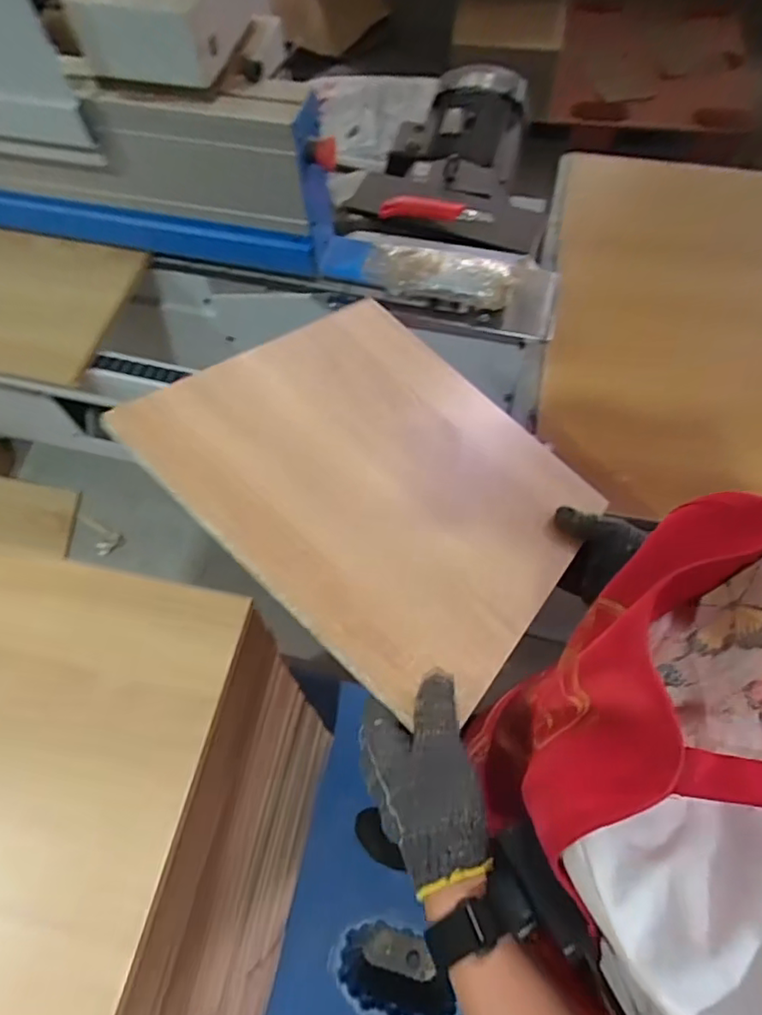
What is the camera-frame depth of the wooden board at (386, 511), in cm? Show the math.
Edge pixels: (116, 405), (466, 720)
Physical span across the line of sight ~ 45.3 cm
Span in pixels = sqrt((466 - 116)**2 + (720 - 405)**2) = 471 px
Focal length ~ 580 px
Depth = focal length * physical span / span in pixels = 580 * 45.3 / 471 = 55.8 cm
